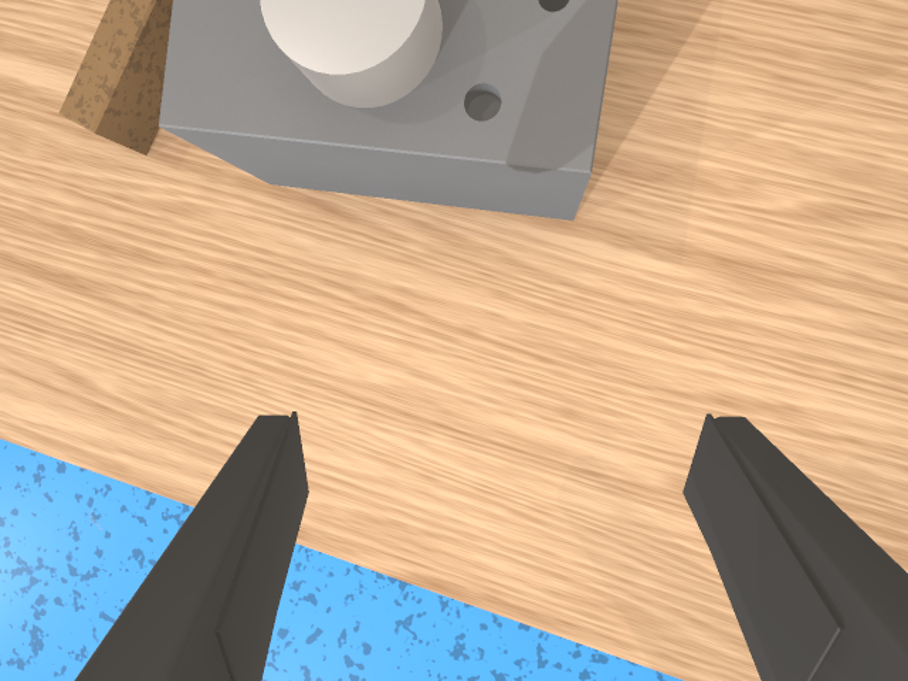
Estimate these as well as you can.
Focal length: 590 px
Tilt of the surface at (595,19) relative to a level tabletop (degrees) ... 0
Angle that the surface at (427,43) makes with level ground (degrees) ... 90
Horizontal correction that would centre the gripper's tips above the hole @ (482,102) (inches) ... 2.8
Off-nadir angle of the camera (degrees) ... 8
